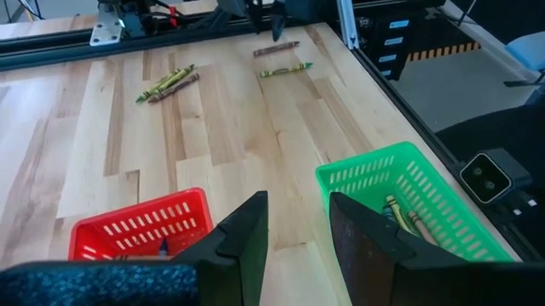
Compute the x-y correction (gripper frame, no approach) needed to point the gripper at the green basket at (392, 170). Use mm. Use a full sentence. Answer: The in-plane displacement from the gripper axis to the green basket at (392, 170) amounts to 117 millimetres right and 61 millimetres down.
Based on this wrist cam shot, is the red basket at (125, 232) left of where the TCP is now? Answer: Yes.
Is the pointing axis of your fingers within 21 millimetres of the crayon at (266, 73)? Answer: No.
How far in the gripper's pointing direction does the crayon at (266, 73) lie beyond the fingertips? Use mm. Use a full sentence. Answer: The forward offset of the crayon at (266, 73) from the gripper's fingertips along the gripper's pointing direction is 372 millimetres.
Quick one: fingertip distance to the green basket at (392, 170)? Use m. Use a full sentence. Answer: Distance from the claw tips to the green basket at (392, 170) is estimated at 0.222 metres.
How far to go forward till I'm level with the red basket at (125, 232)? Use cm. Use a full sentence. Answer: To be level with the red basket at (125, 232), the gripper must still advance 11.6 centimetres.
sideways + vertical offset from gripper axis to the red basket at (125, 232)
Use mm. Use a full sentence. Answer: To line the gripper up with the red basket at (125, 232) in its own frame, it should move 148 millimetres left and 97 millimetres down.
